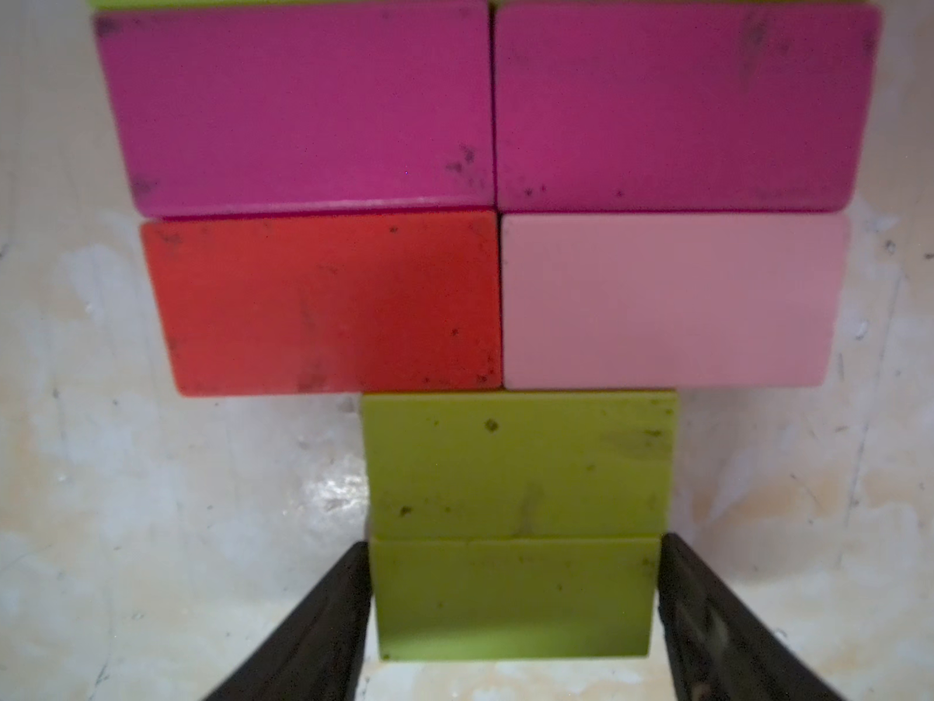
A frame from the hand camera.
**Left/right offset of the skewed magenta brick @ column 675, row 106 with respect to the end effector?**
With respect to the gripper tips, the lateral displacement of the skewed magenta brick @ column 675, row 106 is 0.03 metres to the right.

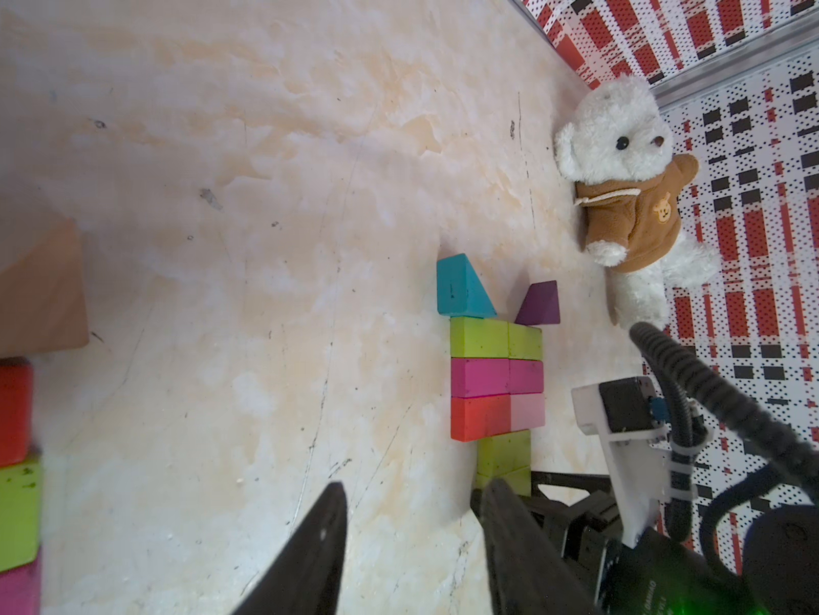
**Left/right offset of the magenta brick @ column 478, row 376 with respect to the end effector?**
With respect to the gripper tips, the lateral displacement of the magenta brick @ column 478, row 376 is 0.05 metres to the right.

